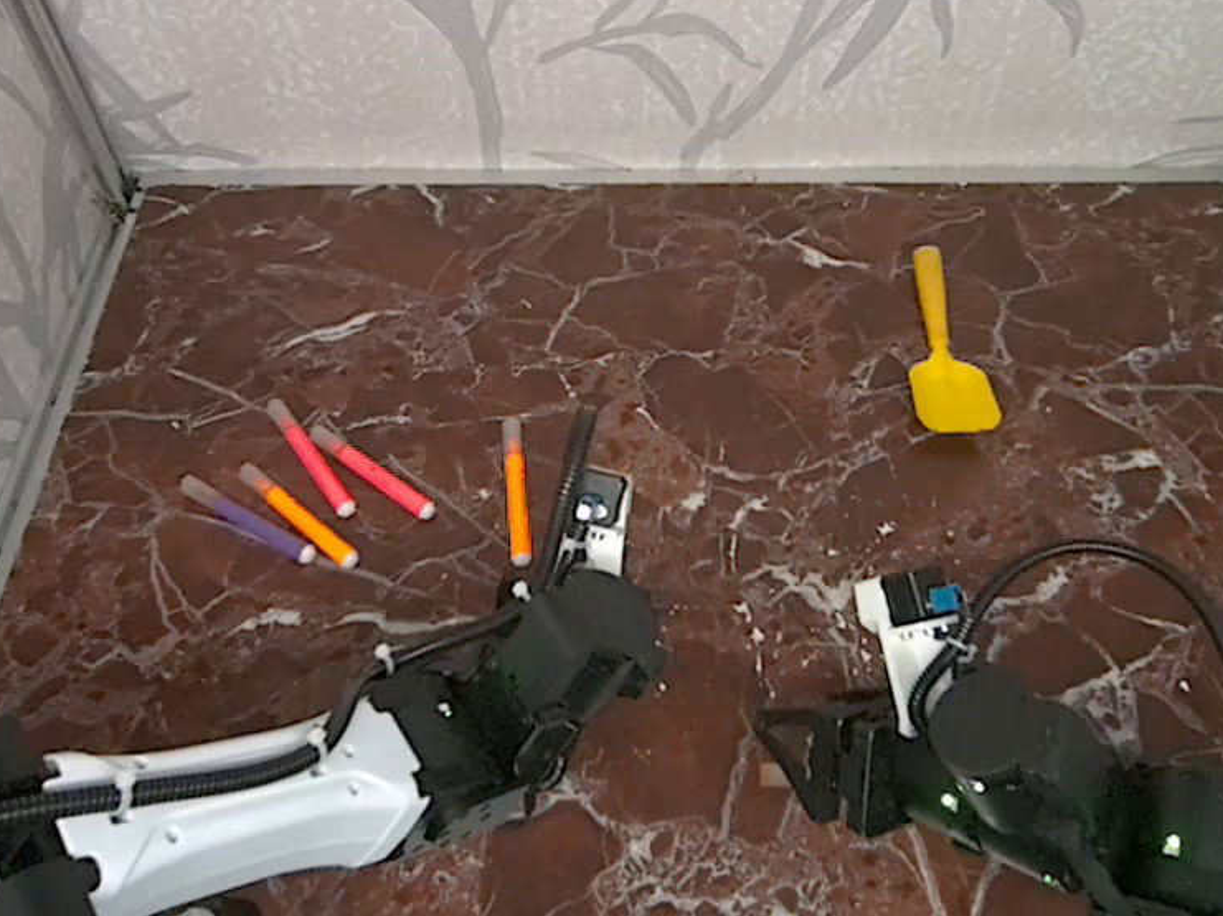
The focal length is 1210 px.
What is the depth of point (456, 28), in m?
1.15
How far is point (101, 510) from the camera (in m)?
1.00
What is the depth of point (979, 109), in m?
1.23
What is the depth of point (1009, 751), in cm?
58.4
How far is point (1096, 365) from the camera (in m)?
1.09
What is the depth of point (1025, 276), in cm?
116.7
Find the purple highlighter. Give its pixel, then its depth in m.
(198, 492), 1.001 m
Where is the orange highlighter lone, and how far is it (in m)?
(342, 552), 0.965 m
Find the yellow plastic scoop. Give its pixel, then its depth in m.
(951, 395), 1.060 m
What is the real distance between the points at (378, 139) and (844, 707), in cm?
77.9
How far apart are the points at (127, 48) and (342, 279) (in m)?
0.30
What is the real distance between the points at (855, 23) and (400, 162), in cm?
48.5
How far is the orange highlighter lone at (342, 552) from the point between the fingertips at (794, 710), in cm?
38.6
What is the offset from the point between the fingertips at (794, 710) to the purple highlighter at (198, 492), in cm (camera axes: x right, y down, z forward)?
-46.4, -10.5, 21.4
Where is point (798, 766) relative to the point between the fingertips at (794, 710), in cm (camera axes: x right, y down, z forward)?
-0.5, 1.3, -5.8
